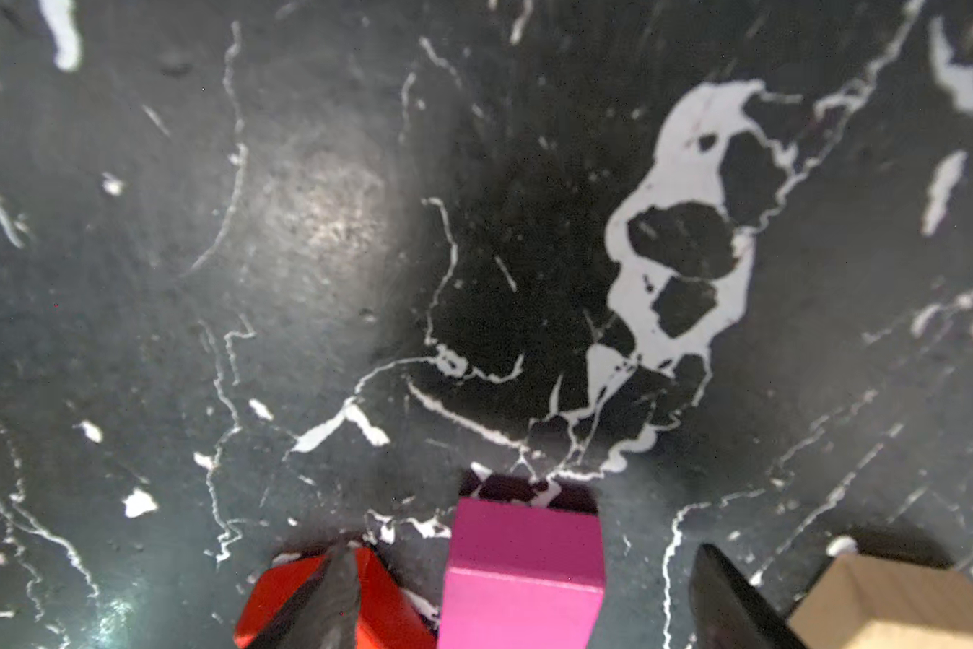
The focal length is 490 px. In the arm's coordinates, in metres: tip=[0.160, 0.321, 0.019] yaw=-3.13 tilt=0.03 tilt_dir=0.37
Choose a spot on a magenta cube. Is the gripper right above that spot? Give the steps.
Magenta cube: pixel (523, 582)
Where the gripper would land: (530, 571)
Error right in the picture ≈ -0.001 m
Error up in the picture ≈ 0.002 m
Picture right, in the arm's axes = (cos(yaw), sin(yaw)) = (cos(-3.13), sin(-3.13)) = (-1.000, -0.012)
Picture up, in the arm's axes = (-sin(yaw), cos(yaw)) = (0.012, -1.000)
Move = error right × picture right + error up × picture up = -0.001 × (-1.000, -0.012) + 0.002 × (0.012, -1.000) = (0.001, -0.002) m
Target = tip + move = (0.160, 0.321) + (0.001, -0.002) = (0.161, 0.319) m
Distance to move = √(0.001² + (-0.002)²) = 0.002 m
Lined up (within 0.02 m)? 0.002 < 0.02, so yes
